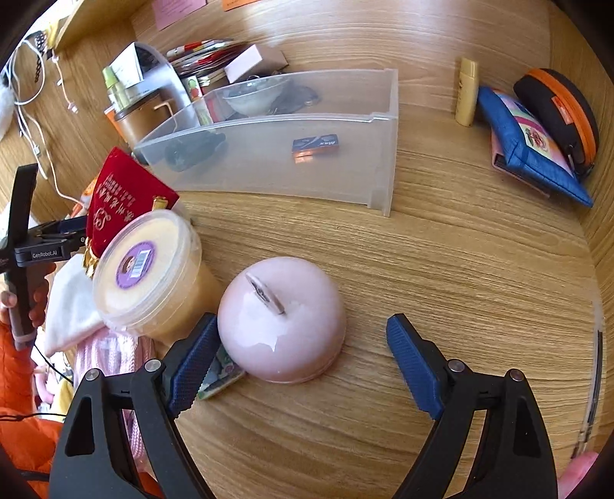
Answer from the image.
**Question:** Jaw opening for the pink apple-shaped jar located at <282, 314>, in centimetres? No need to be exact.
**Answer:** 6 centimetres.

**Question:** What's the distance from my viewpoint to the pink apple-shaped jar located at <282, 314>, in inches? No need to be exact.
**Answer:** 4 inches.

